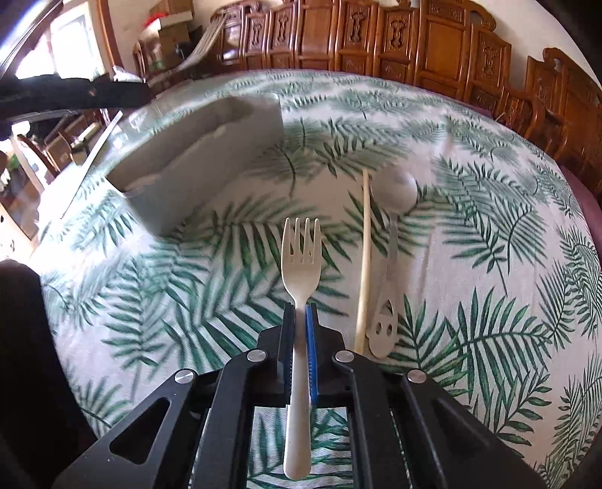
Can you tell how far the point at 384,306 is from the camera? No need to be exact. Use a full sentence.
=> The z-distance from the camera to the point at 384,306 is 14 cm.
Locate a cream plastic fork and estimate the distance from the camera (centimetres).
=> 301,260, 14 cm
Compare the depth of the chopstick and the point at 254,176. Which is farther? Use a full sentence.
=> Of the chopstick and the point at 254,176, the one sitting further away is the point at 254,176.
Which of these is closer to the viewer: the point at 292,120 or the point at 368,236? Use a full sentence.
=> Weighing the point at 292,120 against the point at 368,236 for camera distance, the nearer is the point at 368,236.
